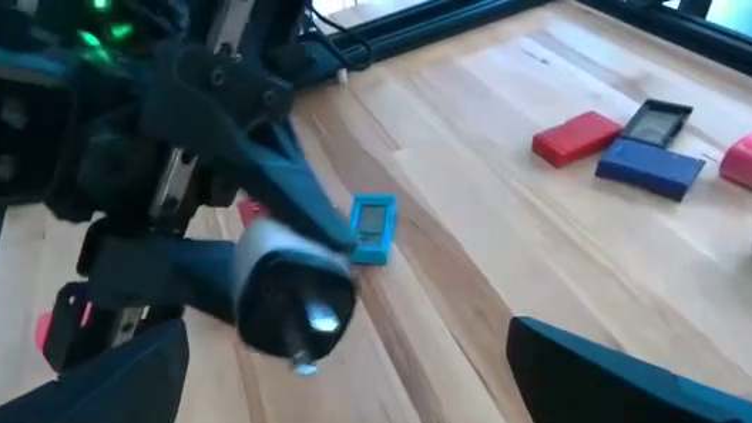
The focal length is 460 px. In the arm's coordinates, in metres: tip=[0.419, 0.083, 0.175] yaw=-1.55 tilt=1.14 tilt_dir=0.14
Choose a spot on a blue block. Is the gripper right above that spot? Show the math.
Blue block: pixel (638, 164)
Spot straight below the gripper: below the picture
Offset right in the picture ≈ 0.201 m
Offset up in the picture ≈ 0.231 m
Picture right, in the arm's axes = (cos(yaw), sin(yaw)) = (cos(-1.55), sin(-1.55)) = (0.021, -1.000)
Picture up, in the arm's axes = (-sin(yaw), cos(yaw)) = (1.000, 0.021)
Move = offset right × picture right + offset up × picture up = 0.201 × (0.021, -1.000) + 0.231 × (1.000, 0.021) = (0.235, -0.196) m
Goal = tip + move = (0.419, 0.083) + (0.235, -0.196) = (0.654, -0.113) m
Length of the move = √(0.235² + (-0.196)²) = 0.306 m
Lined up (within 0.02 m)? 0.306 ≥ 0.02, so no
